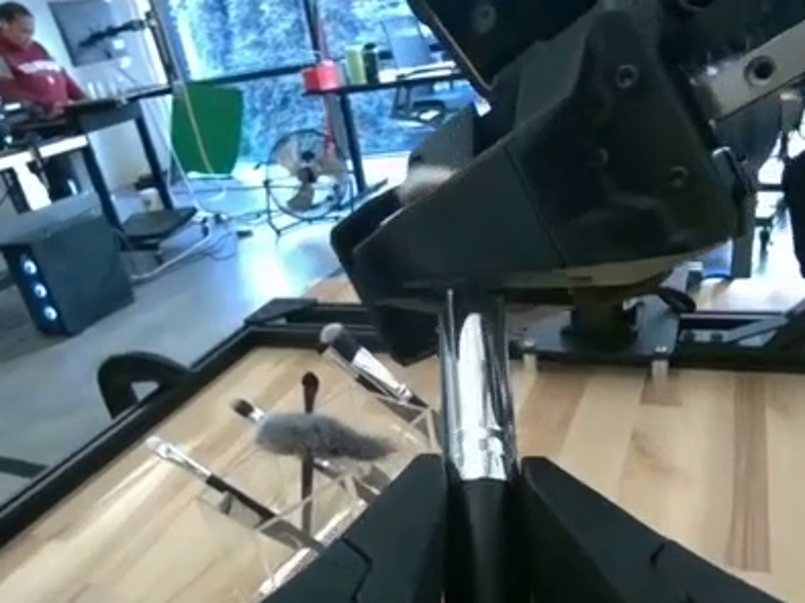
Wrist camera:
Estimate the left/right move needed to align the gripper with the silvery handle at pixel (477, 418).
0.002 m to the left
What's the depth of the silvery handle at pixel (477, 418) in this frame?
0.107 m
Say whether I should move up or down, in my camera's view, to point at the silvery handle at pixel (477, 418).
up
